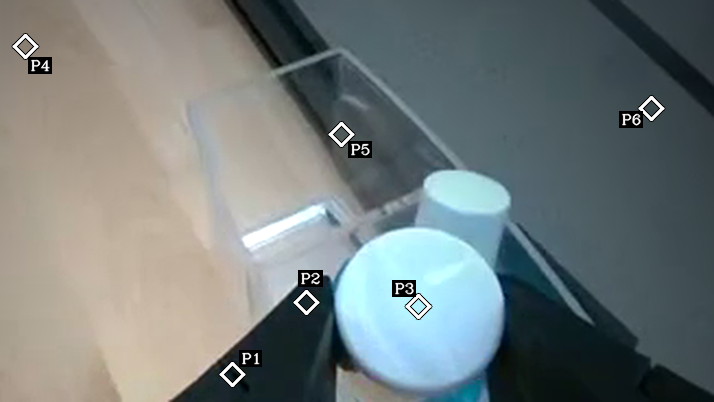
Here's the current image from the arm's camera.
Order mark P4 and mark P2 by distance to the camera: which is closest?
Mark P2.
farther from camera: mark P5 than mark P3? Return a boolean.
True
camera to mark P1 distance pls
Approx. 7.1 centimetres.
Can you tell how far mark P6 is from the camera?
Approx. 148.5 centimetres.
